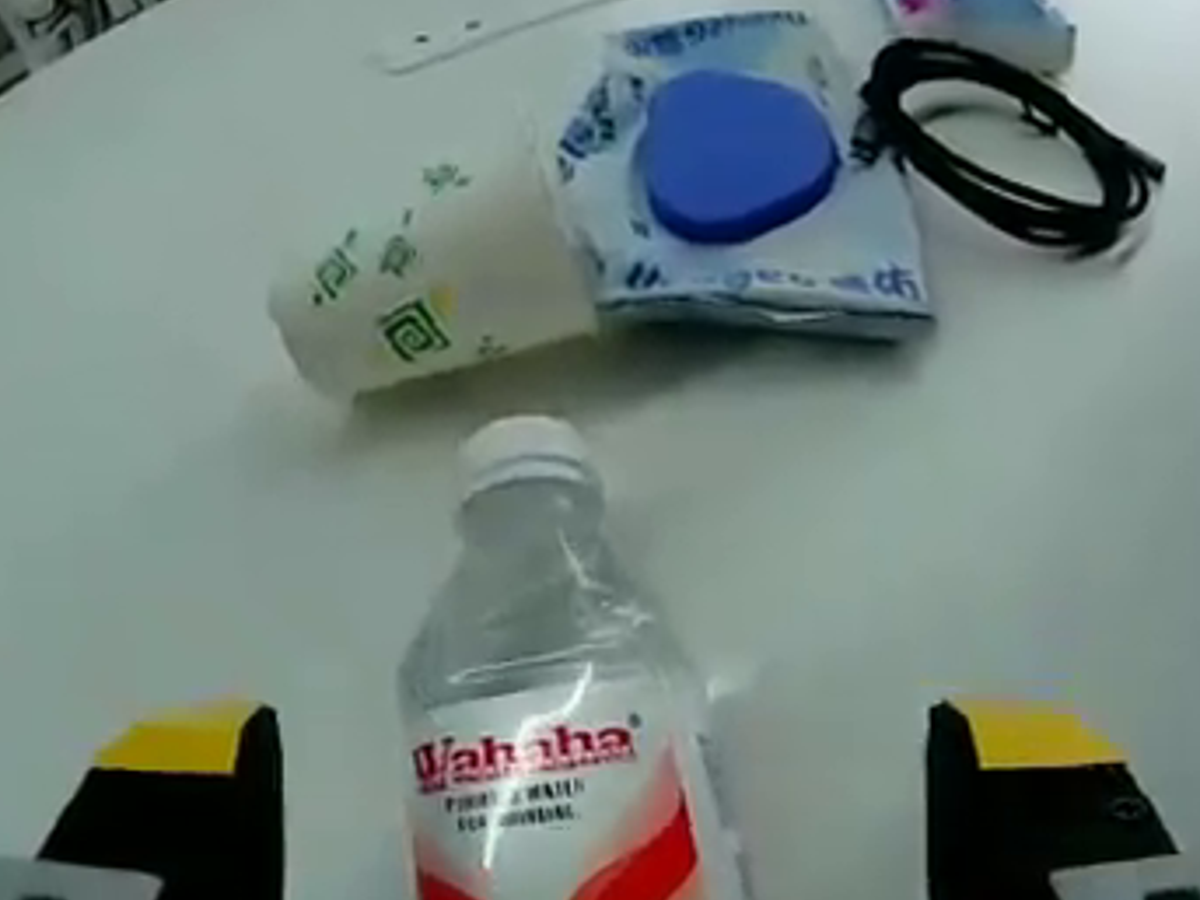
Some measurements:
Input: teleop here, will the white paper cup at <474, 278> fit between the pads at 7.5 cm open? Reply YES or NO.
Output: YES
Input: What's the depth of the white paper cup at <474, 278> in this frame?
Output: 19.1 cm
